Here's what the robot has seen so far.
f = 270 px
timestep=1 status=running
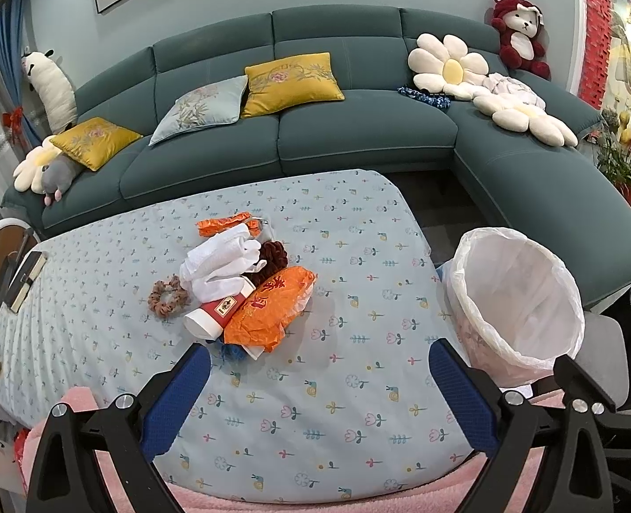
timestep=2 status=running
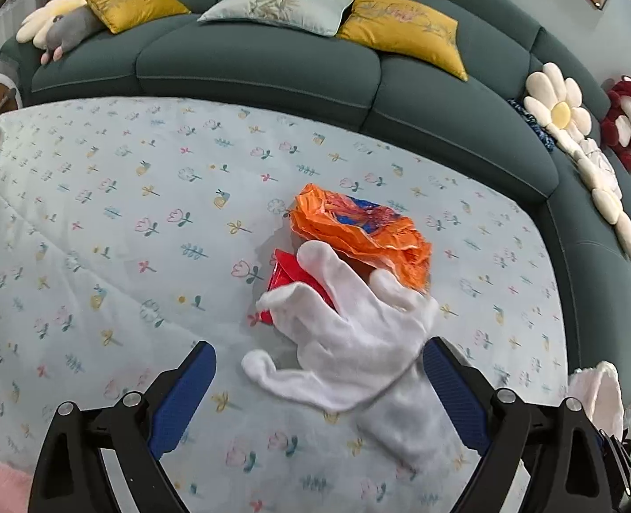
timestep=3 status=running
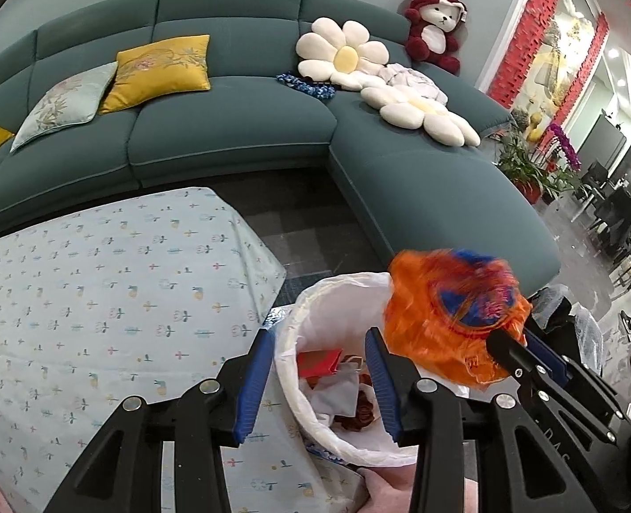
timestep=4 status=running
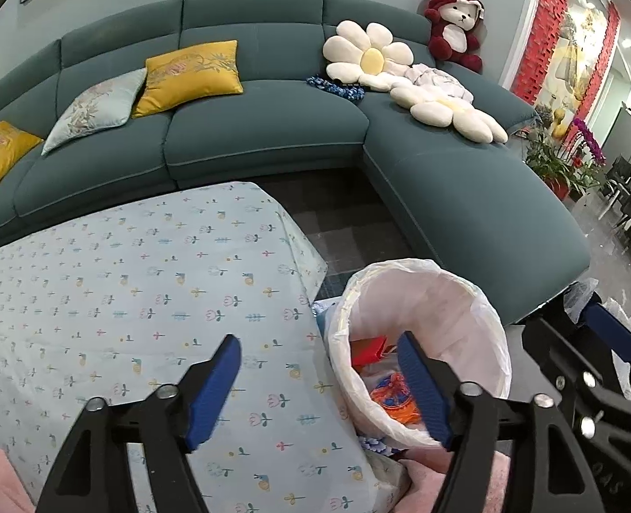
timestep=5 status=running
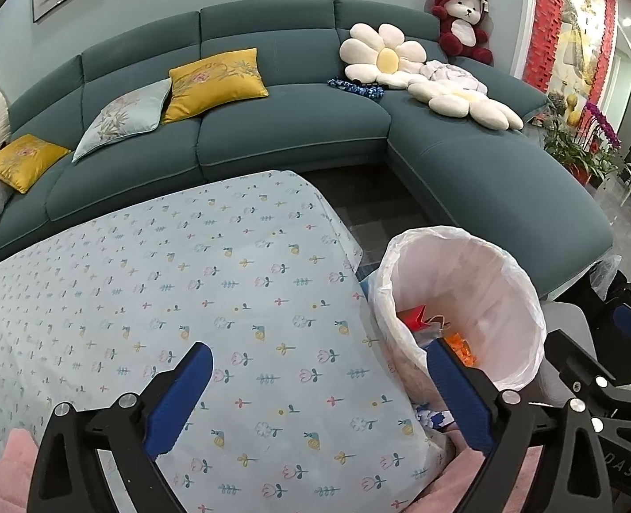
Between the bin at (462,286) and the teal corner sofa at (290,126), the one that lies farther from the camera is the teal corner sofa.
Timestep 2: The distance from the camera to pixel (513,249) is 28.1cm.
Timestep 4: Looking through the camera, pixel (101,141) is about 64.6cm away.
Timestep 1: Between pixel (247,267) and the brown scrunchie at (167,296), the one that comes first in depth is pixel (247,267).
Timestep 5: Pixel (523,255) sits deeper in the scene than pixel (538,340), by 22.7cm.
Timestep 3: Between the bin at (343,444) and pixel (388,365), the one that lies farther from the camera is the bin at (343,444).
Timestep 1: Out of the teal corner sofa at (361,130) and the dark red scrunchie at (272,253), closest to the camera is the dark red scrunchie.
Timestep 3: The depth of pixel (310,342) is 43.5cm.
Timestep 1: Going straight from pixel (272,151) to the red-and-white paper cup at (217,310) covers 74.4cm.
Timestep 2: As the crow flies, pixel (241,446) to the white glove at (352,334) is 10.4cm.
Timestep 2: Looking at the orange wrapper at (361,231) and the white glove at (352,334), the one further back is the orange wrapper.
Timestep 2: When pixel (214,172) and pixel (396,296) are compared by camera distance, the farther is pixel (214,172).
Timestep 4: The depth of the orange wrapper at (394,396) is 37.7cm.
